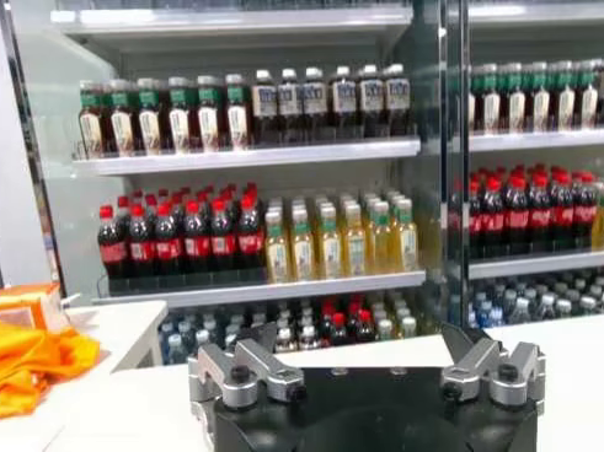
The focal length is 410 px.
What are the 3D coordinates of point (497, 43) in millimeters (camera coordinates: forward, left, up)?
(1277, -640, 597)

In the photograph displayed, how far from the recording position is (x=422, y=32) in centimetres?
99.8

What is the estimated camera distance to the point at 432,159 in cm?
99.7

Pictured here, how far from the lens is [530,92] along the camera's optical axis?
1076 millimetres

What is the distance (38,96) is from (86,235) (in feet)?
1.227

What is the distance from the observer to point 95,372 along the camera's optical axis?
60.0cm

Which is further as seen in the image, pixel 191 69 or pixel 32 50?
pixel 191 69

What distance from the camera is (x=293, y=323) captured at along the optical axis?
1.191 meters

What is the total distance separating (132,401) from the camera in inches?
20.26

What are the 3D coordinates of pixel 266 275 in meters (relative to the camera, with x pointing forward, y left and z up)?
(1.107, 0.093, -0.134)

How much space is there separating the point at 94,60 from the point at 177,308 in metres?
0.773

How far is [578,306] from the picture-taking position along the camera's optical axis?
1149 mm

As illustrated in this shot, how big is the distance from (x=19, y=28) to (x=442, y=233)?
3.720 feet

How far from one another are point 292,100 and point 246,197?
28.1 cm

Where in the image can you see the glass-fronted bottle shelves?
[310,184]

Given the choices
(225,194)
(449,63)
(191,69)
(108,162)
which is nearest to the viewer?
(449,63)

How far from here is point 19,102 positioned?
0.949 metres

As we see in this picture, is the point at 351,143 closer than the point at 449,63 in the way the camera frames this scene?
No
